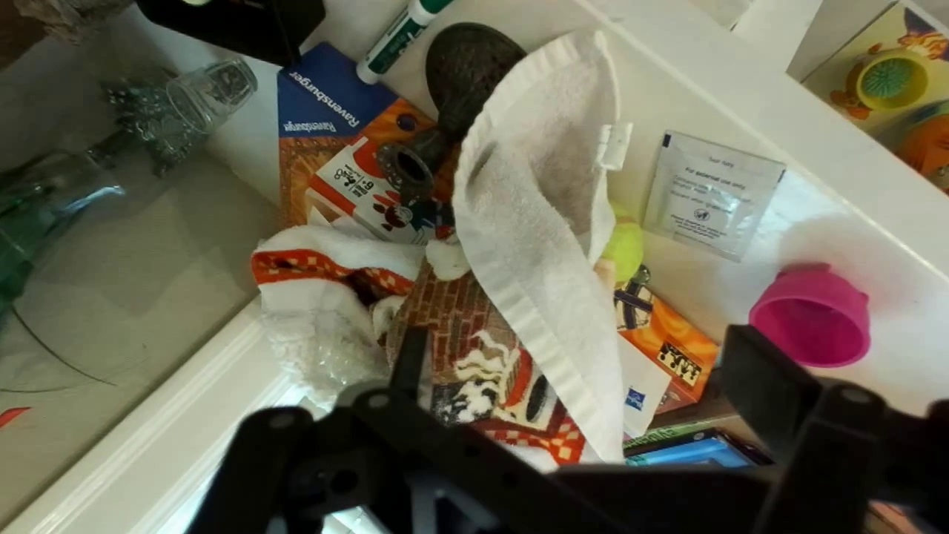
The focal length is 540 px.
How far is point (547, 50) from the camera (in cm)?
30.5
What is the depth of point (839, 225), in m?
0.286
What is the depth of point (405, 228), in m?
0.353
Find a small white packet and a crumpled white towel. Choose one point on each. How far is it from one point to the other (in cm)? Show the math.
Small white packet: at (712, 194), depth ≈ 31.3 cm
Crumpled white towel: at (526, 186), depth ≈ 28.3 cm
Gap across the image ≈ 10.9 cm
Depth gap = 31.3 − 28.3 = 3.0 cm
Distance = √(gap across the image² + depth gap²) = √(10.9² + 3.0²) = 11.3 cm
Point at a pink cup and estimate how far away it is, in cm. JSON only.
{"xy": [812, 315], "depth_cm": 31.9}
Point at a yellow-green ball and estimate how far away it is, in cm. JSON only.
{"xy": [625, 245], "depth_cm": 32.6}
